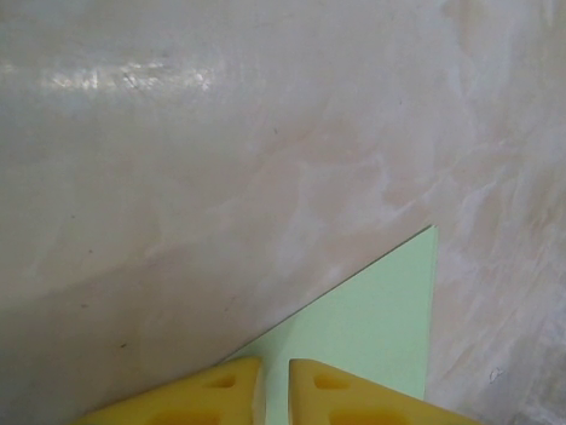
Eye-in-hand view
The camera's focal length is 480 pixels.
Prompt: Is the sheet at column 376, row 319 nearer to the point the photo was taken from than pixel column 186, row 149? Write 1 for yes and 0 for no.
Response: 0

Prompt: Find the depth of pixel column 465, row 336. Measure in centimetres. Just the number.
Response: 16.8

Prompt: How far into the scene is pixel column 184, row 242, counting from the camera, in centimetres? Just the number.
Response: 7.3

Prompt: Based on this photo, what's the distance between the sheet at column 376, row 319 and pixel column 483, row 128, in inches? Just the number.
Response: 2.4

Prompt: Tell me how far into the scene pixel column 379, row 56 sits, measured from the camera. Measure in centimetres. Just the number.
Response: 9.3

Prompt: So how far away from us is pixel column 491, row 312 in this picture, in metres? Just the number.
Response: 0.181

